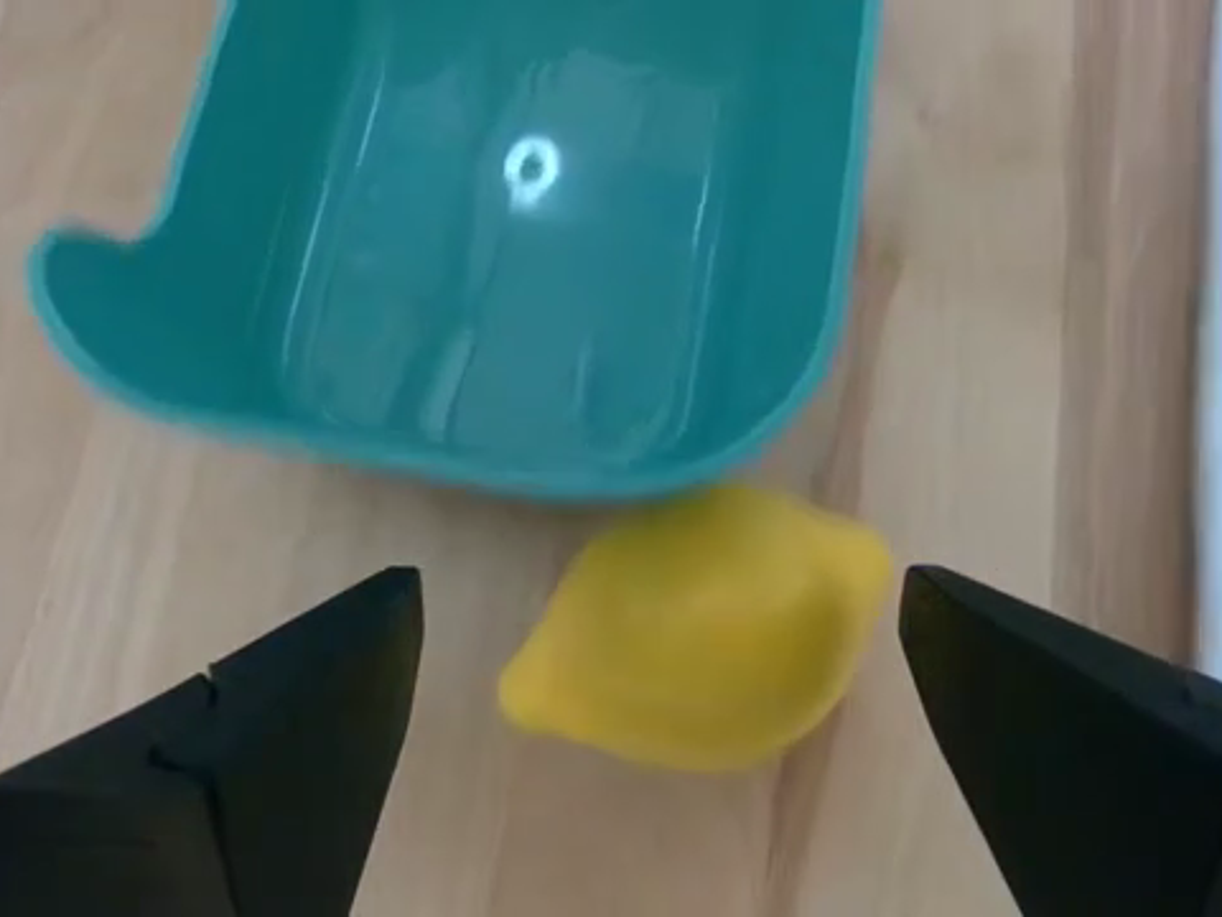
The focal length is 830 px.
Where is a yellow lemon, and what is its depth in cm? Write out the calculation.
Position in the image: (703, 632)
Edge pixels: (644, 765), (749, 488)
Apparent size = sqrt((749 - 644)**2 + (765 - 488)**2) = 296 px
Actual size ~ 4.6 cm
Distance = focal length * actual size / apparent size = 830 * 4.6 / 296 = 12.9 cm
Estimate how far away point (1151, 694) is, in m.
0.070
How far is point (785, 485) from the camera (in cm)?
15.6
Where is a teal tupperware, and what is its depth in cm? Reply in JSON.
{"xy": [232, 304], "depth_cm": 14.4}
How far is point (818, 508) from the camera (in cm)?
15.5
